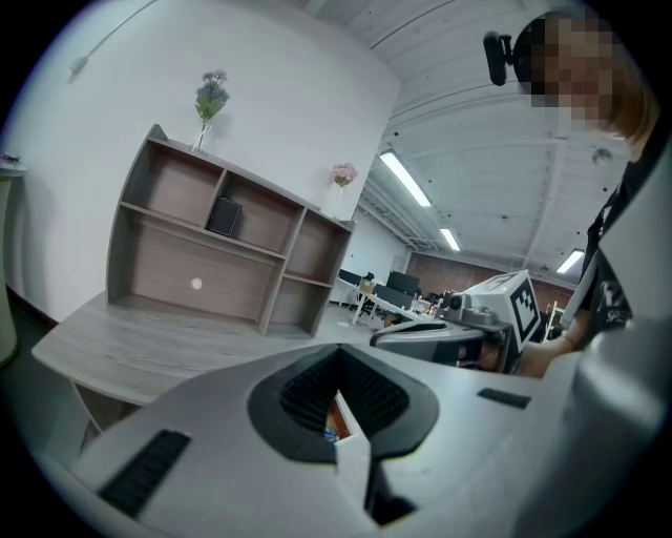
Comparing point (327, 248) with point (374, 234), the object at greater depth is point (374, 234).
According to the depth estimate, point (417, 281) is 206 centimetres from the camera.
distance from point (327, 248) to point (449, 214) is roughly 284 centimetres
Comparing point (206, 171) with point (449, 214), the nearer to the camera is point (206, 171).
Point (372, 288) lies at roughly 256 centimetres from the camera.
